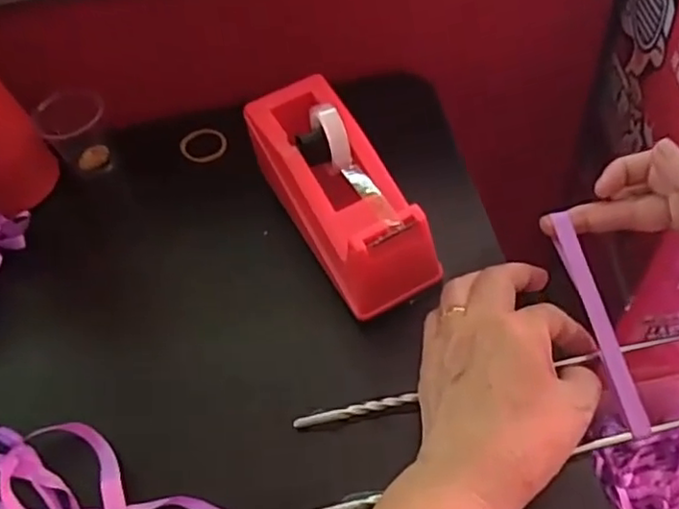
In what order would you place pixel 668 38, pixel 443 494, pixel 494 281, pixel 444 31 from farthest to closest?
pixel 444 31 → pixel 668 38 → pixel 494 281 → pixel 443 494

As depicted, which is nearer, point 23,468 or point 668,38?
point 23,468

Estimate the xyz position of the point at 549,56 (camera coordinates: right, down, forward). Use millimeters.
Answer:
(186, -176, 563)

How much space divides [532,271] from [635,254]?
0.763ft

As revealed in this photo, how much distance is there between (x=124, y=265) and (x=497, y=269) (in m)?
0.352

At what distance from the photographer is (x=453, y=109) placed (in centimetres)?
59.3

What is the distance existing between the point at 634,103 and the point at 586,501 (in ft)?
1.136

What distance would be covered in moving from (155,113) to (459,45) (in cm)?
27.7

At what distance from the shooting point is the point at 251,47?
576 mm

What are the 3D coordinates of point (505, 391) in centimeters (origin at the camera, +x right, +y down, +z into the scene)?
(7.7, 6.3, 29.4)

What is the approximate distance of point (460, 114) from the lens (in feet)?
1.945

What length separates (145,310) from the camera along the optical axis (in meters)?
0.584

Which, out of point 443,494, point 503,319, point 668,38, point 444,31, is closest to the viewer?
point 443,494

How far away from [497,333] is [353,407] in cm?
9.3

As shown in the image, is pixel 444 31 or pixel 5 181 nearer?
pixel 5 181

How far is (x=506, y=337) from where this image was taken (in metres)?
0.306

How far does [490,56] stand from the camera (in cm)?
56.9

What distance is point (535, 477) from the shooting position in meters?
0.286

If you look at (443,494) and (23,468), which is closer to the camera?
(443,494)

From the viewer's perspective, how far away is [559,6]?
0.543 m

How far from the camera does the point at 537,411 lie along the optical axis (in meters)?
0.290

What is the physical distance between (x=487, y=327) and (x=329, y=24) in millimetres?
367

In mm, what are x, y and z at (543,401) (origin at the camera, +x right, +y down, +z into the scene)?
(94, 68, 292)
